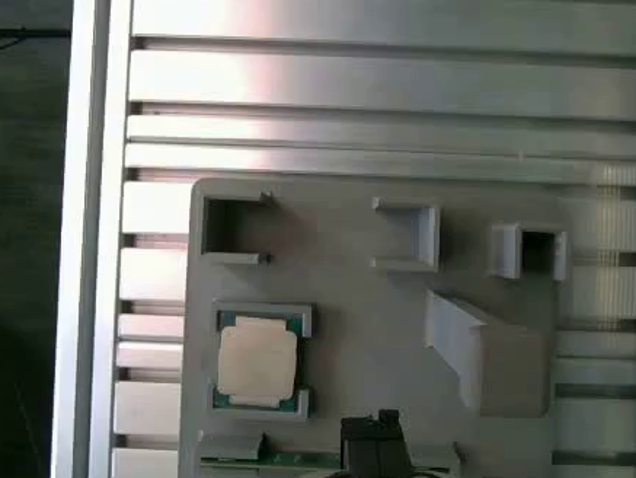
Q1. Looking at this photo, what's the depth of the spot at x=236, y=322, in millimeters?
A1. 329

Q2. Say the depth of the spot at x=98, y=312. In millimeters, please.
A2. 352

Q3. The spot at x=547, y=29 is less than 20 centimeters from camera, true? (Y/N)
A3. N

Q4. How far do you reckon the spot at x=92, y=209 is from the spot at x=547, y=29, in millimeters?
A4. 297

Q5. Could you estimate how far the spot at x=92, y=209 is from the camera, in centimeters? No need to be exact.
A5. 35

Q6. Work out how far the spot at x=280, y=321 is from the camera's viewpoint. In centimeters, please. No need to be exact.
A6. 33

